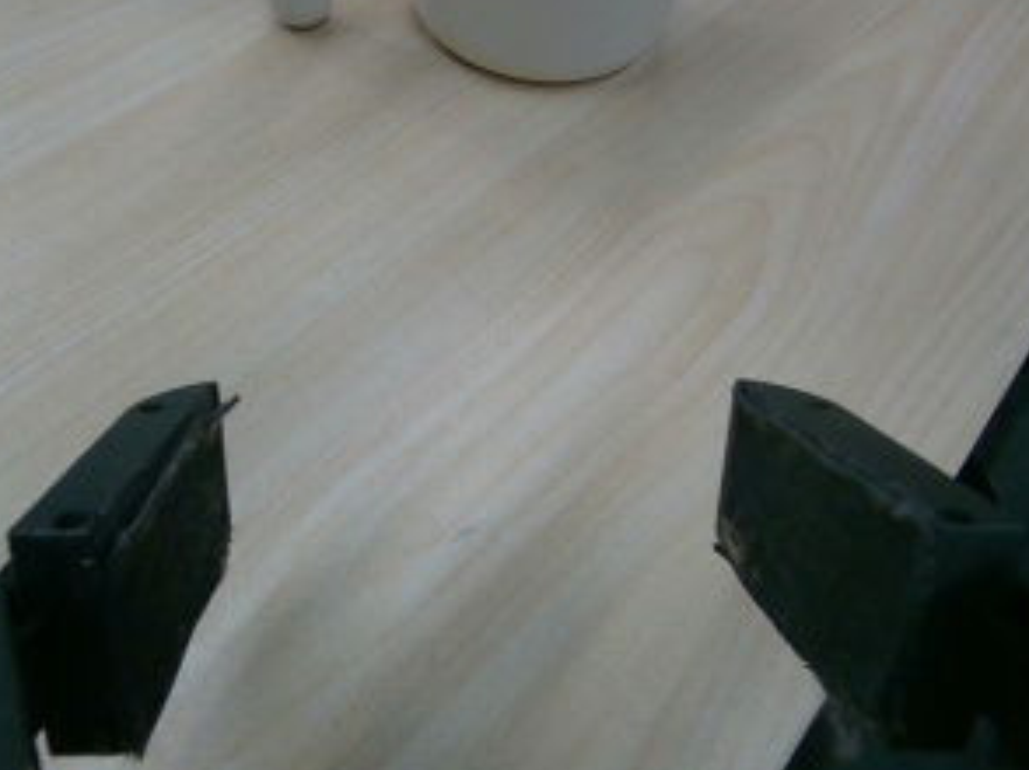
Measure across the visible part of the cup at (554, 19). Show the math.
True size: about 6.3 cm
Opposite edges: (421, 19), (666, 19)
Size in the image = 666 - 421 = 245 px
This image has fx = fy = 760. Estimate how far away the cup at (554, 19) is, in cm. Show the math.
Distance from the camera = focal length * true size / size in the image = 760 * 6.3 / 245 = 19.5 cm
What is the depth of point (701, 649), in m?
0.124
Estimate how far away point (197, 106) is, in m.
0.191
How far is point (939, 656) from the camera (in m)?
0.067
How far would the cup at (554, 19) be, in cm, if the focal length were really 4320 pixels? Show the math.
Distance from the camera = focal length * true size / size in the image = 4320 * 6.3 / 245 = 111.1 cm
